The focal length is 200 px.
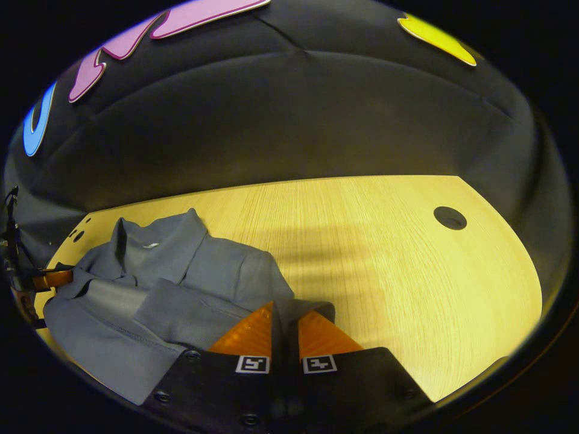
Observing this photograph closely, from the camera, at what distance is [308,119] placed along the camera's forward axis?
0.750 feet

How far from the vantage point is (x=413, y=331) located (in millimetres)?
109

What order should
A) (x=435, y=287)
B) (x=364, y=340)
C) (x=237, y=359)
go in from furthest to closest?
1. (x=435, y=287)
2. (x=364, y=340)
3. (x=237, y=359)

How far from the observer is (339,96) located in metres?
0.195

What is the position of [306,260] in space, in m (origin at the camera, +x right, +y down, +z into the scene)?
(0.017, 0.050, 0.195)

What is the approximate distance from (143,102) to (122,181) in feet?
0.734

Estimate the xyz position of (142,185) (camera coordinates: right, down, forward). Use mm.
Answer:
(-307, -79, 317)

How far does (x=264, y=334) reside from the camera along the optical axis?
3.65 inches

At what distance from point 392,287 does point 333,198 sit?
0.167 meters

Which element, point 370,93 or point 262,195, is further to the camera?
point 262,195

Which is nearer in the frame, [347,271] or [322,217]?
[347,271]

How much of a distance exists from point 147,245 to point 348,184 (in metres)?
0.336

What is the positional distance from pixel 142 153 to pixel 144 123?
71 mm

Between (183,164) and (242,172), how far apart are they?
0.348 feet

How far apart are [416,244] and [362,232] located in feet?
0.223

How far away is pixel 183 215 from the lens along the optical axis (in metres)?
0.254

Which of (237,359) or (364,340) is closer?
(237,359)

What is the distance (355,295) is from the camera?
0.501 ft

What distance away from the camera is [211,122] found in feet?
0.731

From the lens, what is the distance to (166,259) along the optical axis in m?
0.197

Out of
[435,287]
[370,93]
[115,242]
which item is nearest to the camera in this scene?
[435,287]

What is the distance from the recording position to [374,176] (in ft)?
1.031

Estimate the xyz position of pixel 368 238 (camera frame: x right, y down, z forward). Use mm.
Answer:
(89, 27, 206)
